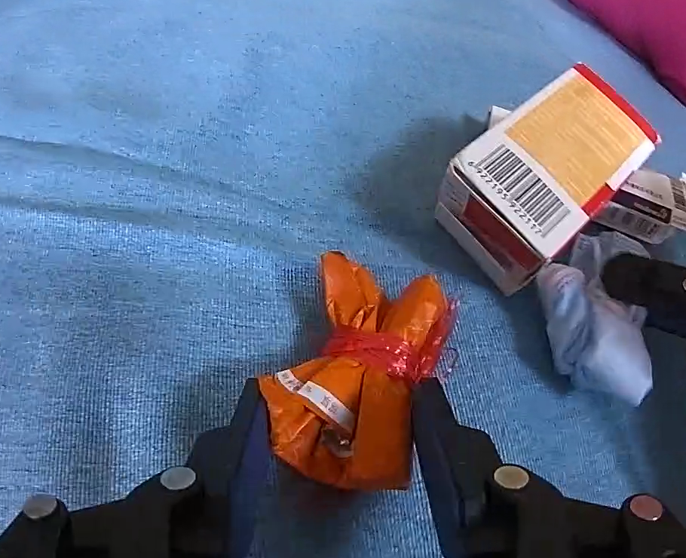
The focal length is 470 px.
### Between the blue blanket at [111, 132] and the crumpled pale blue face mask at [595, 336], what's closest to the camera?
the crumpled pale blue face mask

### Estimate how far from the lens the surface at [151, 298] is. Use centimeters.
14.5 centimeters

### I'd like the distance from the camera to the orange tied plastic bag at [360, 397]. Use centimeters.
12.0 centimeters

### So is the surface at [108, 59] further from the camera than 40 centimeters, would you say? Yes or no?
no

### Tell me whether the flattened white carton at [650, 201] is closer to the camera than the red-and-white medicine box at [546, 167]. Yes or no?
no

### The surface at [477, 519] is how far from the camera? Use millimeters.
72 millimeters

